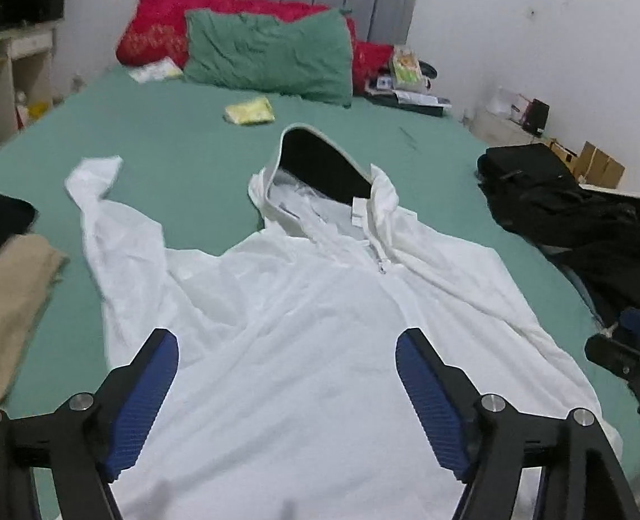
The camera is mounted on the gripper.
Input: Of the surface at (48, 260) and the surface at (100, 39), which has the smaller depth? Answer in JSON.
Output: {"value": "surface at (48, 260)"}
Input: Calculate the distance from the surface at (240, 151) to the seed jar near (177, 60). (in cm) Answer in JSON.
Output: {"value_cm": null}
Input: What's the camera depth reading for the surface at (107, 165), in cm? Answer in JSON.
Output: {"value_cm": 49.2}
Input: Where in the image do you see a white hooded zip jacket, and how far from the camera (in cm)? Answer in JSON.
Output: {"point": [292, 321], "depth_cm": 34.0}
